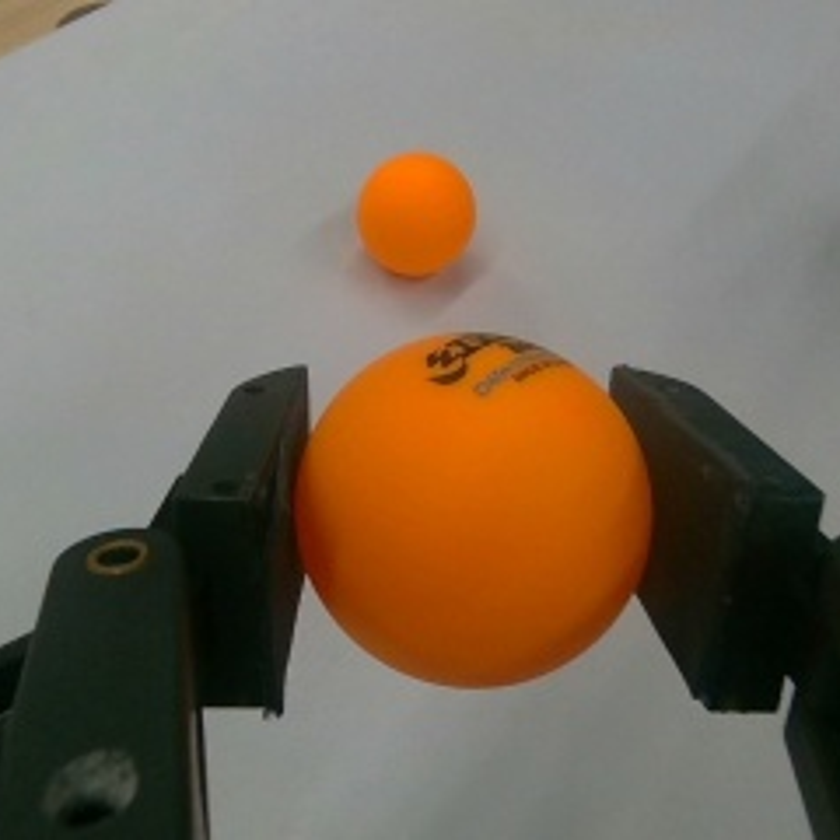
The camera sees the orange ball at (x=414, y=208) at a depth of 24.3 cm.
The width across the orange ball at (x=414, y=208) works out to 3.8 cm.
